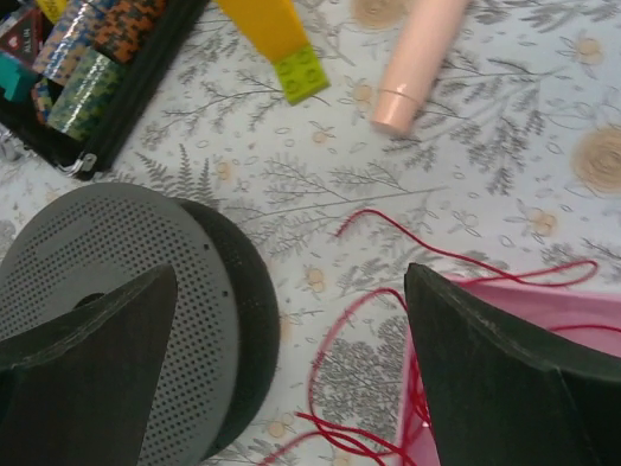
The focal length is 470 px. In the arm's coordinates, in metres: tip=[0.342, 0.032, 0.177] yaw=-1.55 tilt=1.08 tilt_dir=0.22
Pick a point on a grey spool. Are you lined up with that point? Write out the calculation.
Grey spool: at (102, 234)
Going straight down, the gripper lands at: (380, 286)
Error right in the picture ≈ -0.166 m
Error up in the picture ≈ 0.033 m
Picture right, in the arm's axes = (cos(yaw), sin(yaw)) = (cos(-1.55), sin(-1.55)) = (0.021, -1.000)
Picture up, in the arm's axes = (-sin(yaw), cos(yaw)) = (1.000, 0.021)
Move = error right × picture right + error up × picture up = -0.166 × (0.021, -1.000) + 0.033 × (1.000, 0.021) = (0.030, 0.167) m
New position = tip + move = (0.342, 0.032) + (0.030, 0.167) = (0.372, 0.199) m
Distance to move = √(0.030² + 0.167²) = 0.170 m
Lined up (within 0.02 m)? 0.170 ≥ 0.02, so no
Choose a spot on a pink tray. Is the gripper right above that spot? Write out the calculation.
Pink tray: at (545, 306)
Going straight down, the gripper lands at: (380, 286)
Error right in the picture ≈ 0.095 m
Error up in the picture ≈ -0.012 m
Picture right, in the arm's axes = (cos(yaw), sin(yaw)) = (cos(-1.55), sin(-1.55)) = (0.021, -1.000)
Picture up, in the arm's axes = (-sin(yaw), cos(yaw)) = (1.000, 0.021)
Move = error right × picture right + error up × picture up = 0.095 × (0.021, -1.000) + (-0.012) × (1.000, 0.021) = (-0.010, -0.095) m
New position = tip + move = (0.342, 0.032) + (-0.010, -0.095) = (0.332, -0.063) m
Distance to move = √((-0.010)² + (-0.095)²) = 0.096 m
Lined up (within 0.02 m)? 0.096 ≥ 0.02, so no
